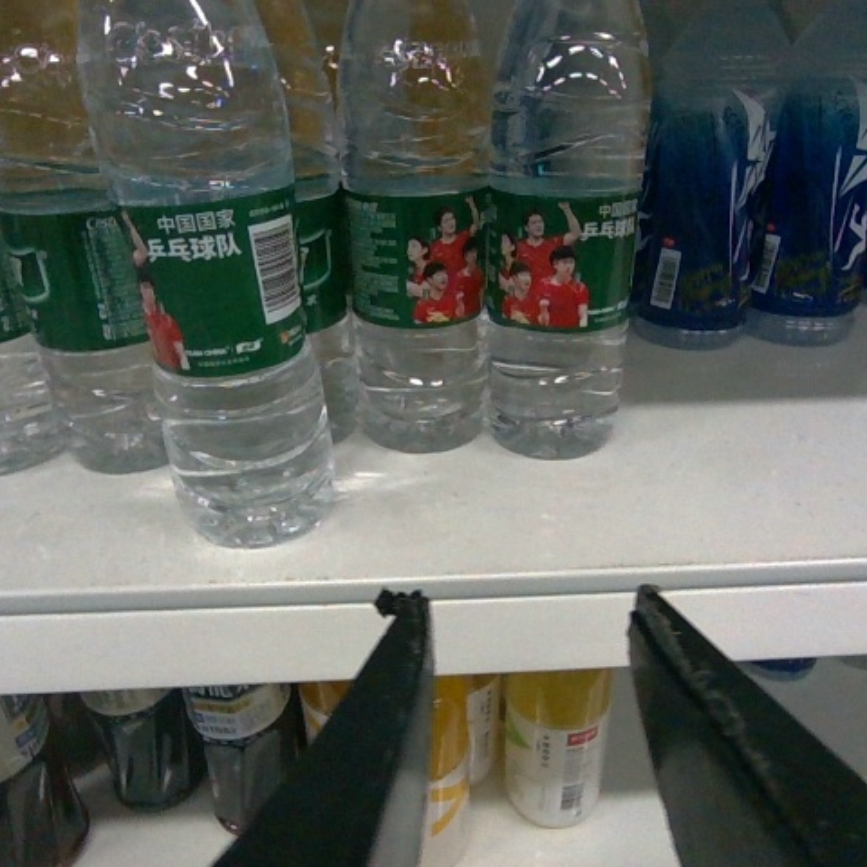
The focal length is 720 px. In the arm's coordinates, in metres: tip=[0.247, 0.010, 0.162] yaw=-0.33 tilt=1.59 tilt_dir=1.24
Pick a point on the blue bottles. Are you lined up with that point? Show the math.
Blue bottles: at (804, 181)
Spot straight below the gripper: below the picture
Gap right in the picture ~ 0.186 m
Gap up in the picture ~ 0.369 m
Picture right, in the arm's axes = (cos(yaw), sin(yaw)) = (cos(-0.33), sin(-0.33)) = (0.946, -0.324)
Picture up, in the arm's axes = (-sin(yaw), cos(yaw)) = (0.324, 0.946)
Move = gap right * picture right + gap up * picture up = 0.186 * (0.946, -0.324) + 0.369 * (0.324, 0.946) = (0.296, 0.289) m
Target = tip + move = (0.247, 0.010) + (0.296, 0.289) = (0.543, 0.299) m
Length of the move = sqrt(0.296**2 + 0.289**2) = 0.414 m
Lined up (within 0.02 m)? 0.414 >= 0.02, so no
